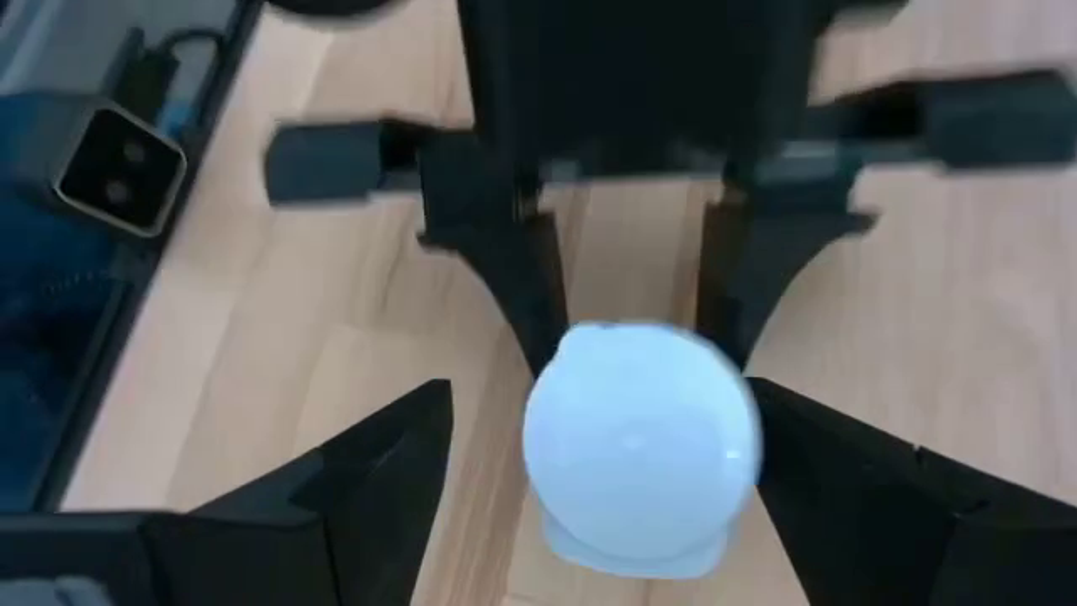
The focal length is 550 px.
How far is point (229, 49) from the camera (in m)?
0.271
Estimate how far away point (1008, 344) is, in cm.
17.9
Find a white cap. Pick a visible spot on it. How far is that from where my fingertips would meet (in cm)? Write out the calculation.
Where the fingertips would meet: at (593, 397), depth ≈ 10.9 cm
White cap: at (641, 421), depth ≈ 8.6 cm
Ahead = object depth - fingertip depth = 8.6 - 10.9 = -2.3 cm
Right of the fingertips ≈ 0.5 cm
Down from the fingertips ≈ 0.0 cm
Distance = √(ahead² + right² + down²) = √((-2.3)² + 0.5² + 0.0²) = 2.4 cm
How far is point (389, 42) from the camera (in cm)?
25.5
